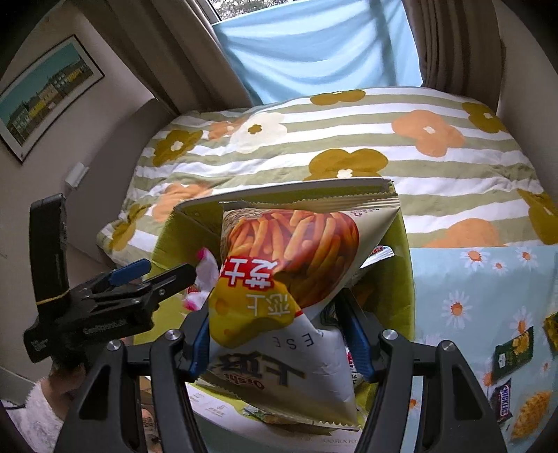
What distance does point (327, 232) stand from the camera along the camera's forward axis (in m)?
0.08

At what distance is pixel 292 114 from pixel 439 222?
2.477ft

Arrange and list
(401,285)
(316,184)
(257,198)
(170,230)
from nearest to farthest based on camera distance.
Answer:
(401,285)
(316,184)
(257,198)
(170,230)

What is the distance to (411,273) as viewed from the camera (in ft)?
0.47

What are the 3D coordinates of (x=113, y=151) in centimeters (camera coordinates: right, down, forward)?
(-94.7, -49.6, 86.7)

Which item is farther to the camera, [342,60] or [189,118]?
[189,118]

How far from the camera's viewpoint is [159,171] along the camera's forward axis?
3.032 feet

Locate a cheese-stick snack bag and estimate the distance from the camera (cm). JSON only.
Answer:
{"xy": [289, 264], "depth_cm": 7.5}

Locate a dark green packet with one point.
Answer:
[513,352]

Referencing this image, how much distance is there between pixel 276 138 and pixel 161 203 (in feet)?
1.79

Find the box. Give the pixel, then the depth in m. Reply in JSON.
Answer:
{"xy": [400, 278], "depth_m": 0.157}

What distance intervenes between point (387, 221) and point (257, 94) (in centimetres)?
148.8

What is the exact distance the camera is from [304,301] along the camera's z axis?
80mm

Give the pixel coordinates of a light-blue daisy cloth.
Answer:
(481,299)

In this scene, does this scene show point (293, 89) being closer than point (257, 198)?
No

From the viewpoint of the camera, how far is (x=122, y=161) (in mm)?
920

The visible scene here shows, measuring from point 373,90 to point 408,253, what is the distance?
98.5 centimetres

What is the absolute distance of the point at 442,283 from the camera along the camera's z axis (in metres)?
0.23

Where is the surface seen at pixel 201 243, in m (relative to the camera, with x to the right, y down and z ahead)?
(-0.131, 0.009, 0.344)

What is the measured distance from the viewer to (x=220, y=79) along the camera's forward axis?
1.01 m

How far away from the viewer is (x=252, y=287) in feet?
0.24
